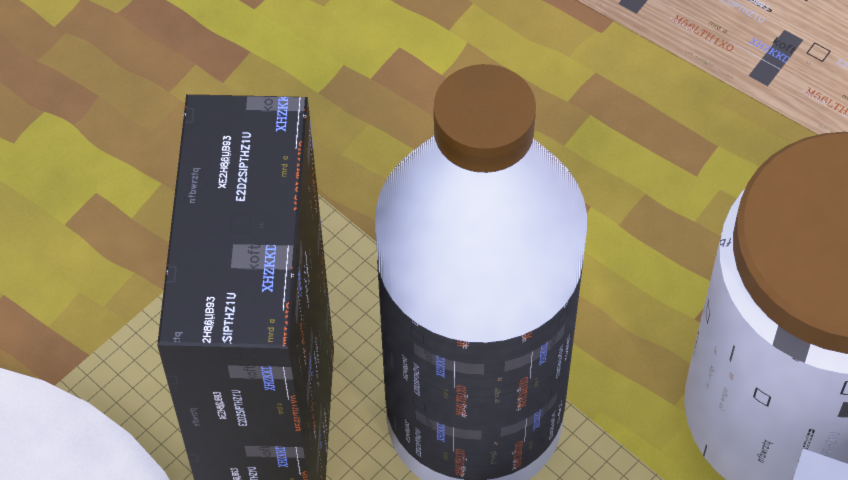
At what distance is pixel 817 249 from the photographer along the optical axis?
63.0 centimetres

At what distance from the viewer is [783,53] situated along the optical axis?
1.922 meters

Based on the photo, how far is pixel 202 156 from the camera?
23.77 inches

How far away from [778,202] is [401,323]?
13.0cm

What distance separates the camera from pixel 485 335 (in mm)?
622

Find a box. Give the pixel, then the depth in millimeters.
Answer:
(248, 293), 579 millimeters

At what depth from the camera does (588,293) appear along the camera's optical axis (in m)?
0.779

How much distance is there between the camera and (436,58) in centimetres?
83.8

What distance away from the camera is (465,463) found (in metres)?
0.708

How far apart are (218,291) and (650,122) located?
295mm

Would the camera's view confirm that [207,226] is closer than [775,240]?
Yes

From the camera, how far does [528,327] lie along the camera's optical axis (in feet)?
2.049

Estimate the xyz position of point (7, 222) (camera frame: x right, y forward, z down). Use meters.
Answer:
(-0.171, 0.798, -0.007)

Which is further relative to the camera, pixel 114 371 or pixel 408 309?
pixel 114 371

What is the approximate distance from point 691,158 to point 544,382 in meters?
0.178

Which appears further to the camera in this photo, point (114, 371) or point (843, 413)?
point (114, 371)

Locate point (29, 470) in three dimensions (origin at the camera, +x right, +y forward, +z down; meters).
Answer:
(-0.148, 0.729, 0.086)

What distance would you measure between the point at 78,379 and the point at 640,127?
25.5 cm
